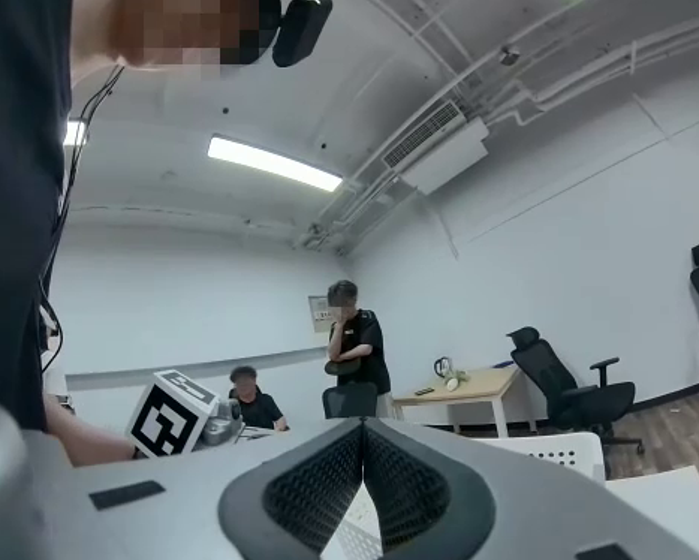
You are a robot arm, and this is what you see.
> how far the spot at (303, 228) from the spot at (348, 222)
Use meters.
0.63
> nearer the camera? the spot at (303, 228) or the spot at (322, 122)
spot at (322, 122)
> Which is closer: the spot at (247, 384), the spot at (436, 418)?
spot at (247, 384)
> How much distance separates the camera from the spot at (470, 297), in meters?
2.32
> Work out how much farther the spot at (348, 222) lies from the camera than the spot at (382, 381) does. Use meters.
1.67
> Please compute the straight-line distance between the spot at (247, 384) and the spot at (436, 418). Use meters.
2.31
